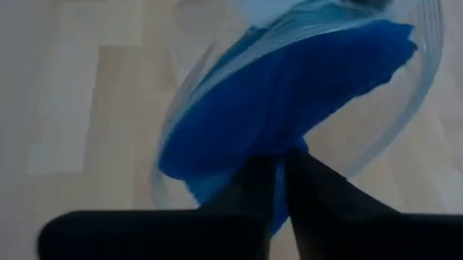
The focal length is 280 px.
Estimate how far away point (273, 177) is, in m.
0.09
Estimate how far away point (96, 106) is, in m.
0.27
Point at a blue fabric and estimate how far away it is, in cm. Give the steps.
Pixel: (251, 119)
Endpoints: (264, 57), (304, 133)
Span in the image = √((304 - 264)² + (133 - 57)²) = 86 px
Actual span ≈ 3.1 cm
Distance = focal length · actual span / span in the image = 280 · 3.1 / 86 = 10.1 cm
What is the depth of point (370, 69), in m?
0.10
